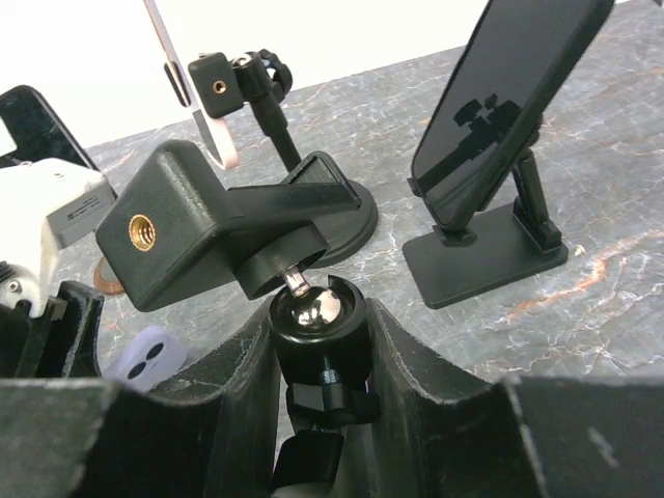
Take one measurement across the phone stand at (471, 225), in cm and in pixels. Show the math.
Real size ≈ 11.6 cm
Edge pixels: (403, 250), (545, 199)
Size in pixels = sqrt((545 - 403)^2 + (250 - 199)^2) = 151 px
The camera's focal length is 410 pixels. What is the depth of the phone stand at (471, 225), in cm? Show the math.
Distance from the camera = focal length * real size / size in pixels = 410 * 11.6 / 151 = 31.5 cm
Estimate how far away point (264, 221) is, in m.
0.090
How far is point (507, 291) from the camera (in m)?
0.305
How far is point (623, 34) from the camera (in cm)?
46.6
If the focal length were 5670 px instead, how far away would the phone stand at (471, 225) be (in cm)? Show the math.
Distance from the camera = focal length * real size / size in pixels = 5670 * 11.6 / 151 = 435.6 cm
